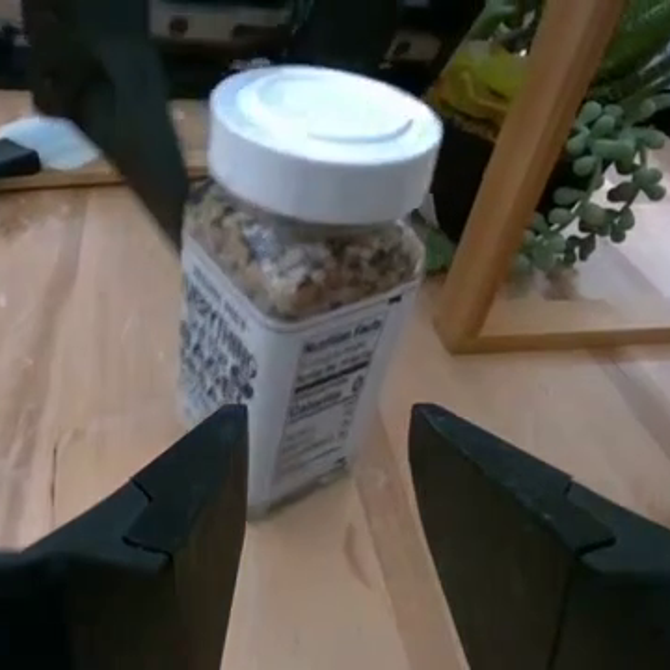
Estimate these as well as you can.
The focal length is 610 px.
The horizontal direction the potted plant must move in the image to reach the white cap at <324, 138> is left.
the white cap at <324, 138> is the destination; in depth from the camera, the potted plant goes closer
